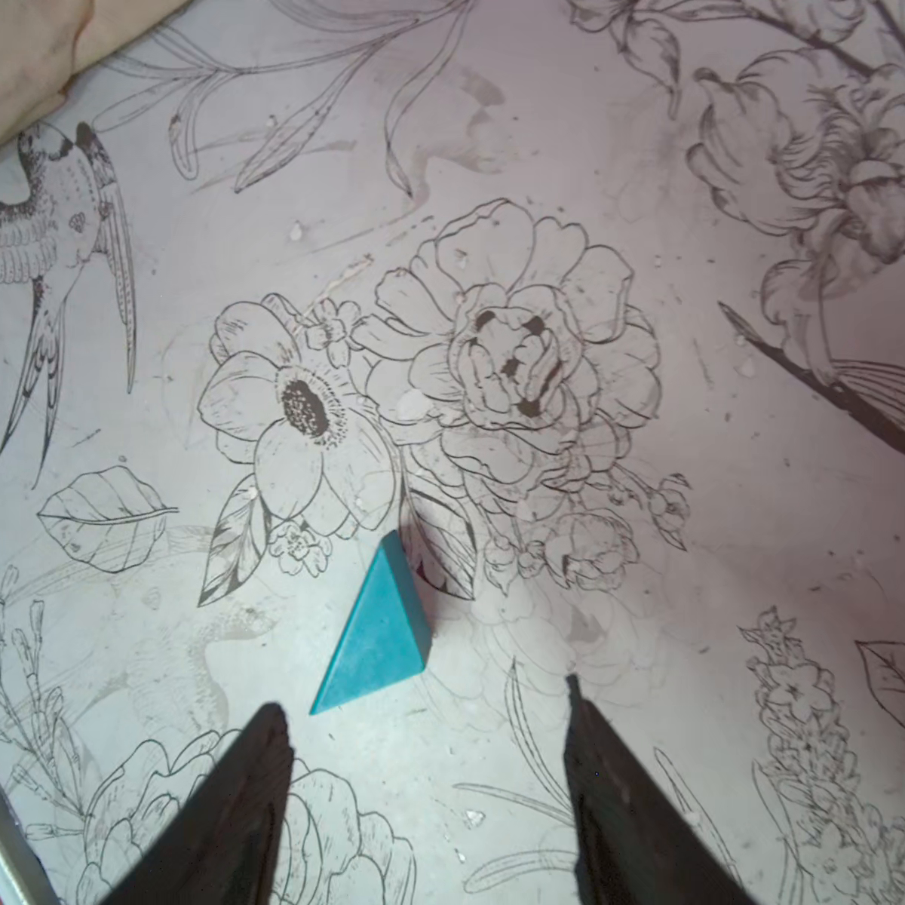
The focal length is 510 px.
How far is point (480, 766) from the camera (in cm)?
18.5
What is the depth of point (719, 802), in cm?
17.6
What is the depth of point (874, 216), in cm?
18.0
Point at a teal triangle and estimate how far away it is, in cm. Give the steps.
Location: (385, 642)
Edges: (348, 620), (427, 653)
Size in pixels = √((427 - 348)² + (653 - 620)²) = 86 px
Real size ≈ 2.7 cm
Distance from the camera = focal length × real size / size in pixels = 510 × 2.7 / 86 = 16.0 cm
